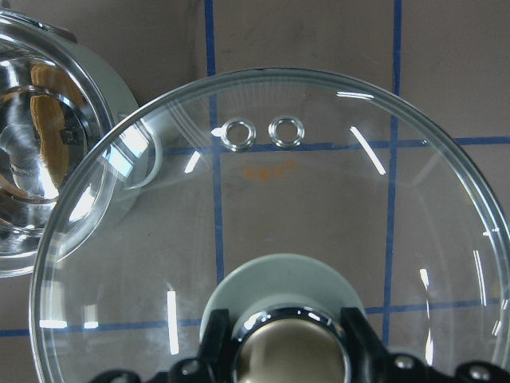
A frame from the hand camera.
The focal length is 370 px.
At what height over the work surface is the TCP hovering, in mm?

332 millimetres

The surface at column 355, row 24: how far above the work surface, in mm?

0 millimetres

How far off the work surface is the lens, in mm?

478 millimetres

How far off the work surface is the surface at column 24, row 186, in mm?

41 millimetres

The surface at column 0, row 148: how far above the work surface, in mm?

42 millimetres

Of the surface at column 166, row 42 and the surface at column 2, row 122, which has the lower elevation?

the surface at column 166, row 42

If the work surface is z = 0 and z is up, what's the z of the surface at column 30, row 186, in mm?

41 millimetres

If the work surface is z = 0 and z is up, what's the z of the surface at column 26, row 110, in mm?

41 millimetres

